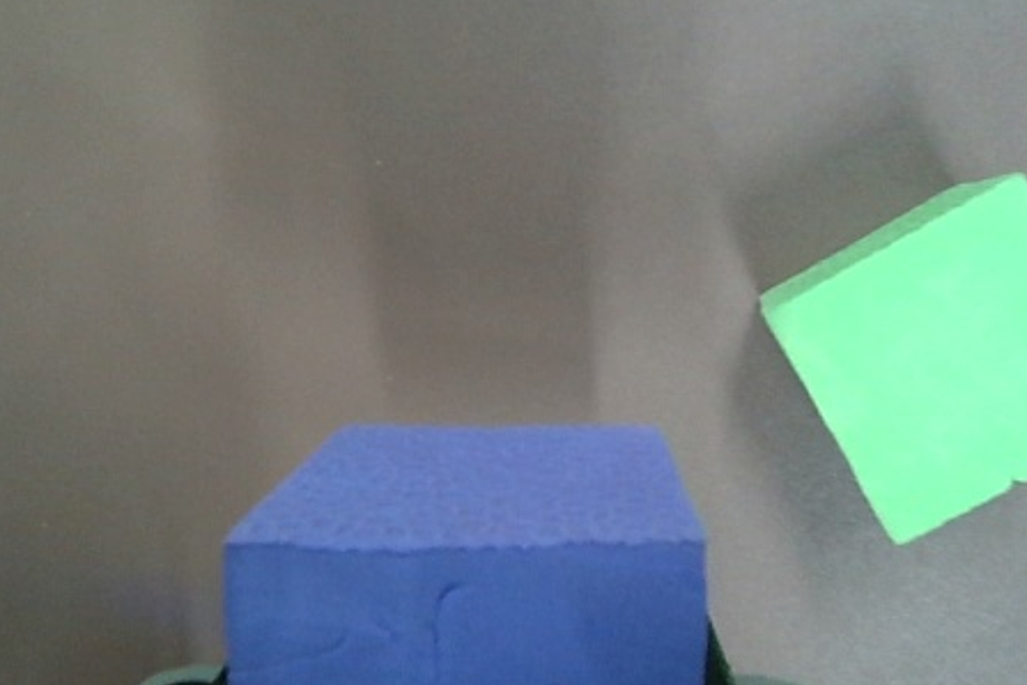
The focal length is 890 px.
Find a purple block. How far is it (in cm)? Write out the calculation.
Location: (467, 605)
Endpoints: (230, 641), (706, 641)
Size in the image = 706 - 230 = 476 px
Real size ≈ 5.8 cm
Depth = focal length · real size / size in the image = 890 · 5.8 / 476 = 10.8 cm
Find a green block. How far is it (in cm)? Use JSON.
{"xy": [947, 345], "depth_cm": 18.9}
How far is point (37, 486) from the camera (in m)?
0.307
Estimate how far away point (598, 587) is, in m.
0.107
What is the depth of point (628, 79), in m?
0.256
